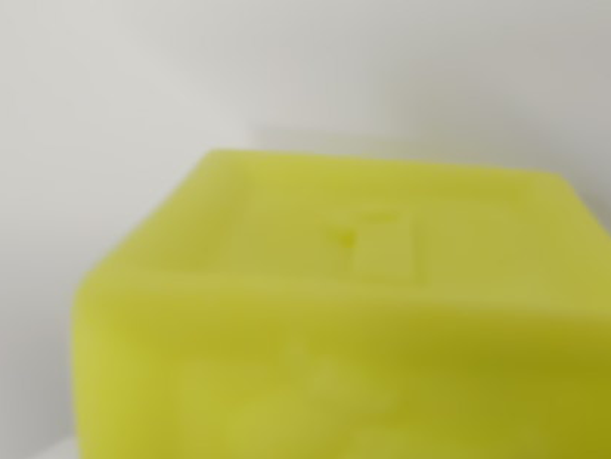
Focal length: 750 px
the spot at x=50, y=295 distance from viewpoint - 0.153 metres
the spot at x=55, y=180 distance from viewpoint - 0.145 metres
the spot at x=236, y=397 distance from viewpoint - 0.073 metres
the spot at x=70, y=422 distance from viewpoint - 0.162 metres
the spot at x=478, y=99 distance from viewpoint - 0.134 metres
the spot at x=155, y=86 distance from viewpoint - 0.138 metres
